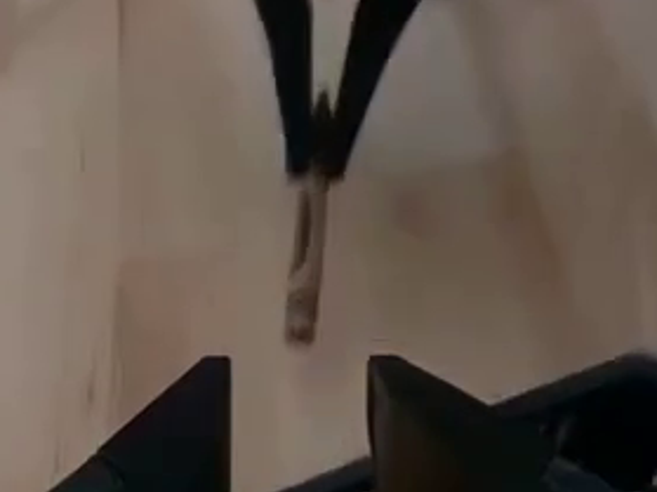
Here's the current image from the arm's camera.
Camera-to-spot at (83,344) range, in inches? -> roughly 9.4 in
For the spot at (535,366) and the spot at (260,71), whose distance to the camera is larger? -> the spot at (260,71)
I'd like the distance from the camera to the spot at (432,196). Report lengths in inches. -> roughly 10.3 in
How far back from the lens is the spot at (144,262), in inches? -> roughly 10.0 in
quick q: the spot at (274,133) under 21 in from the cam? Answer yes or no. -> yes
